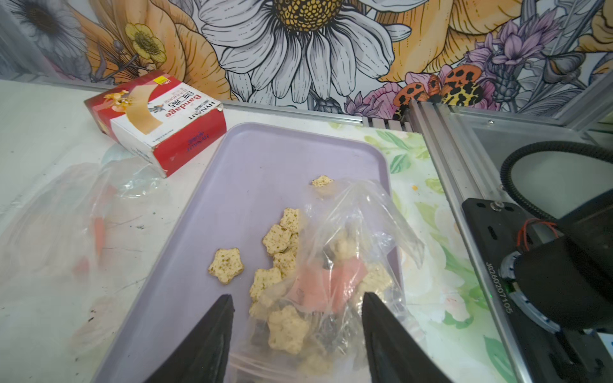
Range to the spot at pixel (x=375, y=155)? In cm, please. Digits only. 30.5
Give me the depth of the spot at pixel (x=268, y=242). In cm, please. Digits only. 21.5
Let me know the depth of the spot at pixel (x=85, y=316). In cm, please. Digits only. 17.6
How far is the spot at pixel (x=225, y=345) located from the spot at pixel (x=84, y=292)? In cm, please. Digits only. 18.7
distance from camera to the spot at pixel (x=442, y=86)? In cm, please. Digits only. 39.4
